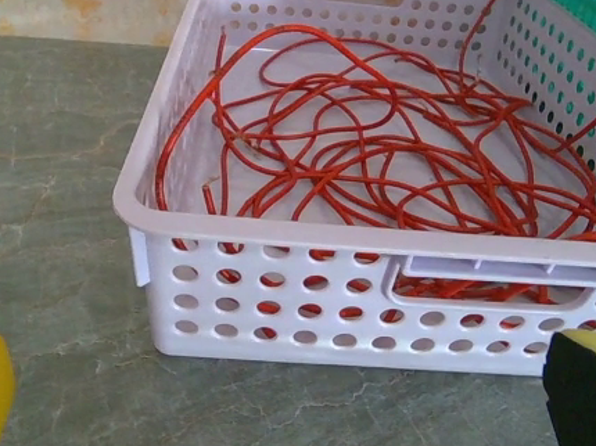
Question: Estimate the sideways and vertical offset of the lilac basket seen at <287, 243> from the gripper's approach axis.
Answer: Right: 4 millimetres; down: 20 millimetres

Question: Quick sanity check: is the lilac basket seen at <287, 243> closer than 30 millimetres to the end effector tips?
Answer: Nope

